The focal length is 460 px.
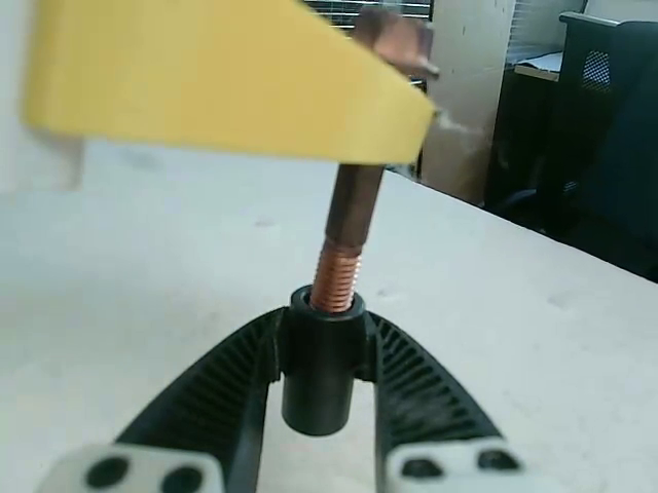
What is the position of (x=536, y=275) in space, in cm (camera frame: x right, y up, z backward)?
(16.7, -2.4, -39.3)

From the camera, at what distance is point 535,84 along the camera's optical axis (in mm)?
1807

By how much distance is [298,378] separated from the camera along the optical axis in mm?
126

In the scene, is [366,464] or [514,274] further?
[514,274]

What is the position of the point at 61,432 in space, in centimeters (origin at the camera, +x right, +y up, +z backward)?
(-13.5, -9.1, -22.7)

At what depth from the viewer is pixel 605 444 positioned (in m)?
0.254

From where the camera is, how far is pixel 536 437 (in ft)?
0.832

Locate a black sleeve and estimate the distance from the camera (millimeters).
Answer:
(320,364), 122 millimeters

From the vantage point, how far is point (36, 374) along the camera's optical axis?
0.255 meters

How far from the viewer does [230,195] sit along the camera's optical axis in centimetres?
45.9

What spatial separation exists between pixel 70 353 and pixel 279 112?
26.6 centimetres

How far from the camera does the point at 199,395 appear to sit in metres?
0.095

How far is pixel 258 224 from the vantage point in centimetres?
41.7

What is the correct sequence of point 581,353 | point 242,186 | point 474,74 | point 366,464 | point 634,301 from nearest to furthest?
point 366,464
point 581,353
point 634,301
point 242,186
point 474,74

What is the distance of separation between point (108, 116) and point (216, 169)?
472 mm

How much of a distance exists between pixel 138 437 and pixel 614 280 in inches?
16.44

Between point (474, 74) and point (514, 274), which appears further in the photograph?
point (474, 74)
